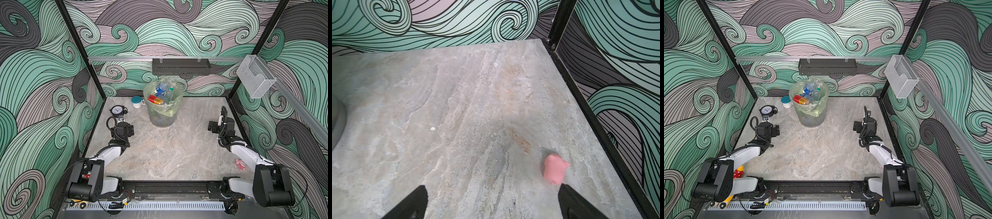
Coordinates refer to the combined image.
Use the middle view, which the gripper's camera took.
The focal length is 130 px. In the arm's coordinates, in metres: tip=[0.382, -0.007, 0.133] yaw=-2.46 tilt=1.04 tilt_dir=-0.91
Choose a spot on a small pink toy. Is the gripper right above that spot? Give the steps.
Small pink toy: at (554, 170)
Spot straight below the gripper: (487, 200)
Gap right in the picture ≈ 0.102 m
Gap up in the picture ≈ 0.037 m
Picture right, in the arm's axes = (cos(yaw), sin(yaw)) = (cos(-2.46), sin(-2.46)) = (-0.777, -0.630)
Picture up, in the arm's axes = (-sin(yaw), cos(yaw)) = (0.630, -0.777)
Move = gap right × picture right + gap up × picture up = 0.102 × (-0.777, -0.630) + 0.037 × (0.630, -0.777) = (-0.056, -0.093) m
Goal = tip + move = (0.382, -0.007) + (-0.056, -0.093) = (0.326, -0.100) m
Distance to move = √((-0.056)² + (-0.093)²) = 0.109 m
Lined up (within 0.02 m)? 0.109 ≥ 0.02, so no
